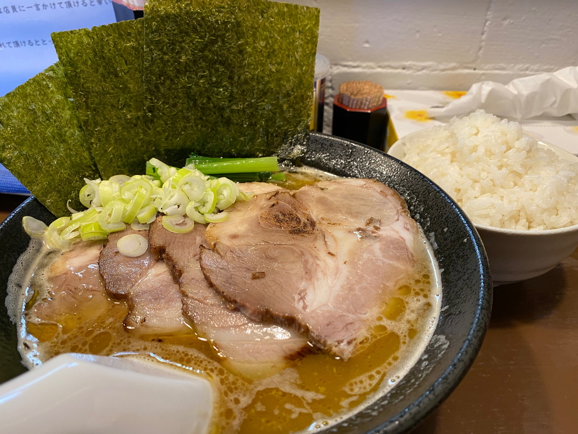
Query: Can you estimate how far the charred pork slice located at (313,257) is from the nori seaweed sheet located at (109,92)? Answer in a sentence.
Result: The distance of the nori seaweed sheet located at (109,92) from the charred pork slice located at (313,257) is about 5.0in.
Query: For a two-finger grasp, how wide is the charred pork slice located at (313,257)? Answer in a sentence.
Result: The physical width of the charred pork slice located at (313,257) comes out to 3.6in.
